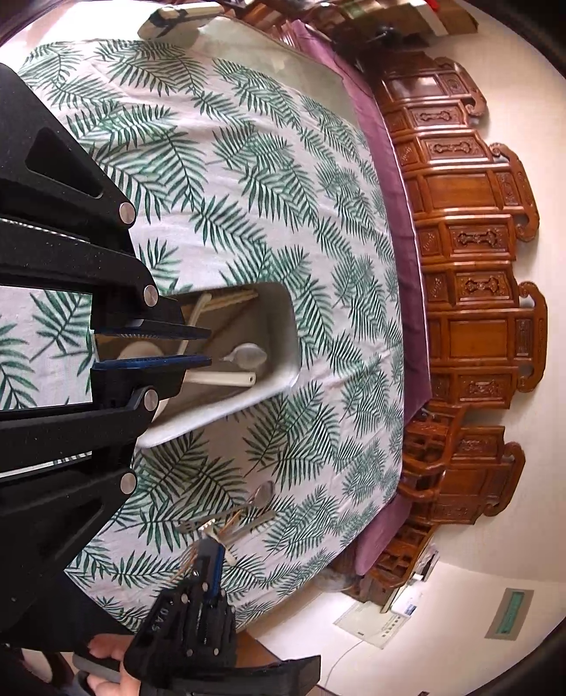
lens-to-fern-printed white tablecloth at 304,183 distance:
38.6 centimetres.
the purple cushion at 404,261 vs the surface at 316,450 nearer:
The surface at 316,450.
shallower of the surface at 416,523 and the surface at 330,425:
The surface at 330,425.
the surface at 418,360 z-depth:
101.5 centimetres.
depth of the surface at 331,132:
43.9 centimetres.
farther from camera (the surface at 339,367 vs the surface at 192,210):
The surface at 339,367.
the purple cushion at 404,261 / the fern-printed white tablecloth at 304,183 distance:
70.5 centimetres.
